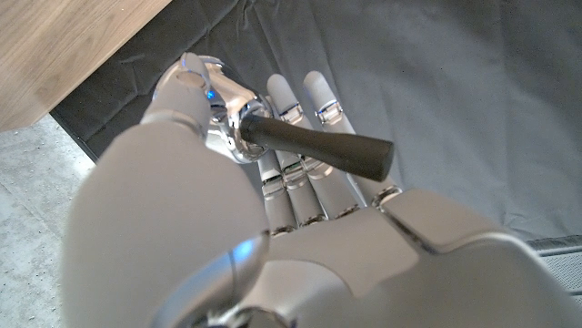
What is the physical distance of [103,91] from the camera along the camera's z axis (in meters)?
0.58

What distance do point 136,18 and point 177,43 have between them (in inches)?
3.23

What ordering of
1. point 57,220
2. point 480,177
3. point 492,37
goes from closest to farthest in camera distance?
point 492,37, point 480,177, point 57,220

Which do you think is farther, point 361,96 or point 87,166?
point 87,166

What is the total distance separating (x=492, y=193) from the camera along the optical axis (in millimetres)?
476

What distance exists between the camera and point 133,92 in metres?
0.57

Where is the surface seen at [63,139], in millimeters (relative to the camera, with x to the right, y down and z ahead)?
(-748, -91, 678)

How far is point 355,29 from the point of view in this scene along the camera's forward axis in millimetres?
406

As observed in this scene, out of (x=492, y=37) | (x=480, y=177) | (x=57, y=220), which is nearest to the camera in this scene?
(x=492, y=37)

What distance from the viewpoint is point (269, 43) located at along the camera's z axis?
0.45 m

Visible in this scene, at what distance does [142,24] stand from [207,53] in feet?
0.51

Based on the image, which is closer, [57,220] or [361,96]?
[361,96]

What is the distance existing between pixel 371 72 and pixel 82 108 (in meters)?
0.84

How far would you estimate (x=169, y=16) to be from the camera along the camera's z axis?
46.6 centimetres

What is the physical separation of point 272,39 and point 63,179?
796 mm

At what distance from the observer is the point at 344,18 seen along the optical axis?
1.321ft

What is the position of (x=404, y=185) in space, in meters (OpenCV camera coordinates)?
(0.298, 0.037, 0.512)

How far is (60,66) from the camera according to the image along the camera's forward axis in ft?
1.50

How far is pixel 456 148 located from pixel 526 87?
0.14 metres

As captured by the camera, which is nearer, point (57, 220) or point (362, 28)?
point (362, 28)

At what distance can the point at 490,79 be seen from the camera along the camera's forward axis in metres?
0.39

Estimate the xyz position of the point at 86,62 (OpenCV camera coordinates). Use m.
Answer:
(-0.486, -0.239, 0.492)

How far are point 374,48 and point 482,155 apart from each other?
32.4 cm
